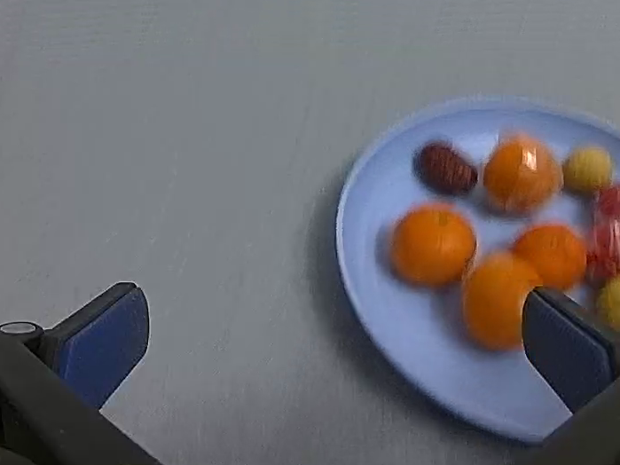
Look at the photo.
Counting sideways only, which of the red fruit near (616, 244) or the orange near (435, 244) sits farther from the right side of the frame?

the orange

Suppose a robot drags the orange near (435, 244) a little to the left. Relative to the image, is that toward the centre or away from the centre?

toward the centre

